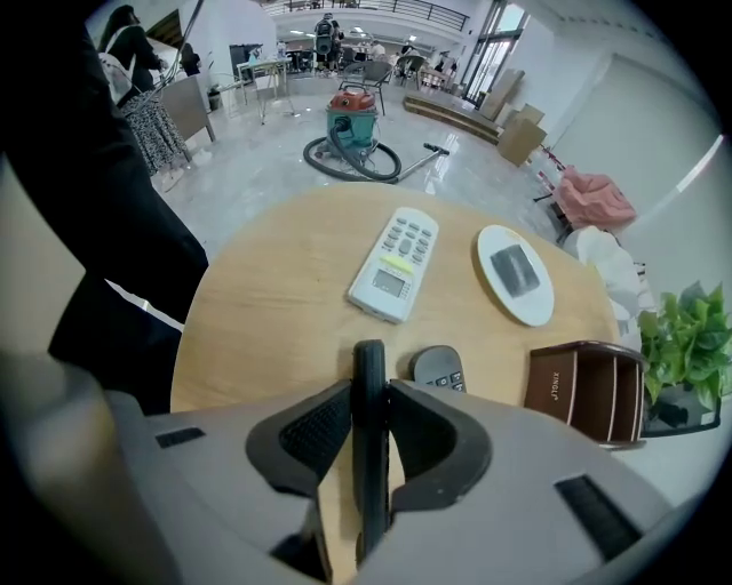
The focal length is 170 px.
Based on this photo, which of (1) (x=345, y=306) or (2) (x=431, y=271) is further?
(2) (x=431, y=271)

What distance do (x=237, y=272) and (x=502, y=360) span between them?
0.29m

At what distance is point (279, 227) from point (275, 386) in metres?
0.16

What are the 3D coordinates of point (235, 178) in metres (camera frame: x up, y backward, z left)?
(0.747, -0.834, 0.866)

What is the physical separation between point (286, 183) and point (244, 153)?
0.68 meters

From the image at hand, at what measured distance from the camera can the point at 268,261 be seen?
157 mm

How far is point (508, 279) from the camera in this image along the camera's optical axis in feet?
0.58

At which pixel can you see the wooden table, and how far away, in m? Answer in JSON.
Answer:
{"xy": [264, 307], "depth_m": 0.140}

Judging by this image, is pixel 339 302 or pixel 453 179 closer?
pixel 339 302

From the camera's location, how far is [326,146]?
91.2 cm

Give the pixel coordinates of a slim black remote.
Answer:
(370, 369)

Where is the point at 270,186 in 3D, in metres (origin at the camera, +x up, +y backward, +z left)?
(0.618, -0.830, 0.566)

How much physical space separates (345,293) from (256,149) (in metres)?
1.65

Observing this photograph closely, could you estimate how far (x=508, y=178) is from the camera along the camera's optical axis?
4.573ft

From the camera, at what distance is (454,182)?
1094 mm

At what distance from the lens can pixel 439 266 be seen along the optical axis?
181 millimetres

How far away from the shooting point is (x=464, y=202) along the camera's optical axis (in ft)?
3.29

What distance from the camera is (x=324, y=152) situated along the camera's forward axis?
947mm

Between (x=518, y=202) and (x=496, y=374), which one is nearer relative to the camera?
(x=496, y=374)
